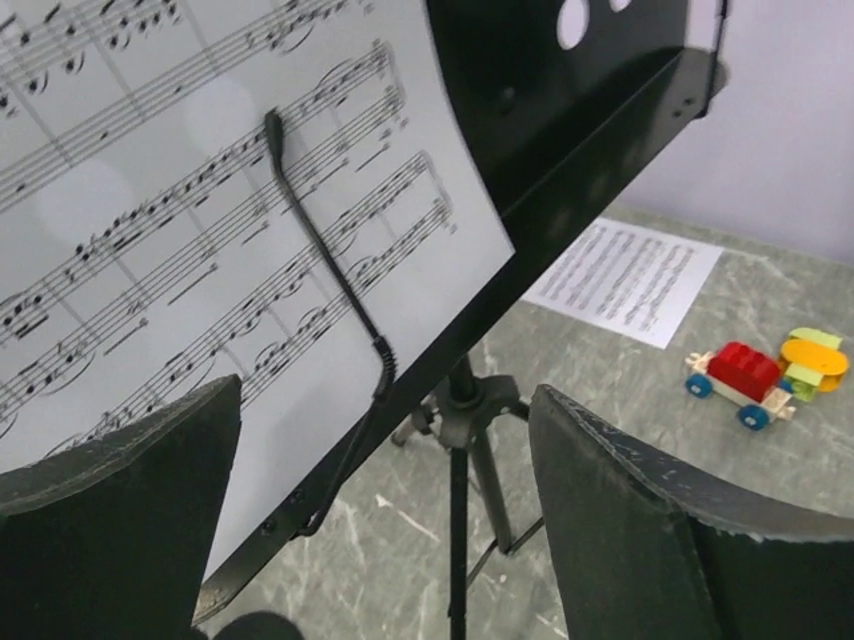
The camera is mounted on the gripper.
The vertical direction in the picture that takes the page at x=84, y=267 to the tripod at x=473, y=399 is down.
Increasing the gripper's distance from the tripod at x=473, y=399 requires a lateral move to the left.
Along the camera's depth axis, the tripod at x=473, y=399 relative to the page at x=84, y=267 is farther.
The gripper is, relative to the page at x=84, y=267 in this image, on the right.
